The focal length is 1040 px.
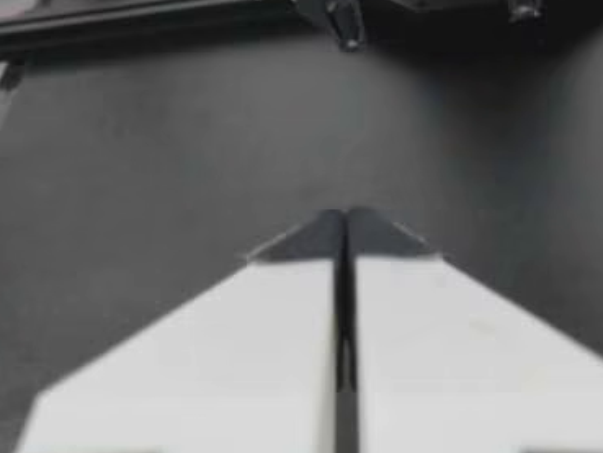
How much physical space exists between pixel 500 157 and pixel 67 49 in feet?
1.04

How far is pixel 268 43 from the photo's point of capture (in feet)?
2.15

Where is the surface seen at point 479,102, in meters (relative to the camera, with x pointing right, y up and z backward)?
(0.097, 0.068, -0.569)

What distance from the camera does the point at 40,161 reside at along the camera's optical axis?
615 millimetres

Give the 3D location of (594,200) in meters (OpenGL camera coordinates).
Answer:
(0.140, 0.013, -0.496)

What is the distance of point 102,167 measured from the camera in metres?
0.60

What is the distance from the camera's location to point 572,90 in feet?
1.84

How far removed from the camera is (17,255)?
0.56m

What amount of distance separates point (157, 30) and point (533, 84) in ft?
0.85

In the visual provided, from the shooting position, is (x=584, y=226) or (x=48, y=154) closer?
(x=584, y=226)

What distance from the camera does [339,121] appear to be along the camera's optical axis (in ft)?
1.91

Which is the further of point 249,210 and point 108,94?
point 108,94

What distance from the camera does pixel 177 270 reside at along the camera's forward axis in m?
0.52

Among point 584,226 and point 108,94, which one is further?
point 108,94

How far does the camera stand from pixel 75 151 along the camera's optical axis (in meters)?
0.61

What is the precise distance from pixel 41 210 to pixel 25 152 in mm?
60

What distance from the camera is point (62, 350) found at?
19.55 inches

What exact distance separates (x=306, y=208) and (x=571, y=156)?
0.447 feet

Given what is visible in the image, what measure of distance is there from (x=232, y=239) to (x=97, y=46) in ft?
0.76

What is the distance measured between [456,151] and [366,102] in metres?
0.07

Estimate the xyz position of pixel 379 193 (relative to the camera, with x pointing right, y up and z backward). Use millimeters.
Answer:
(40, 17, -531)
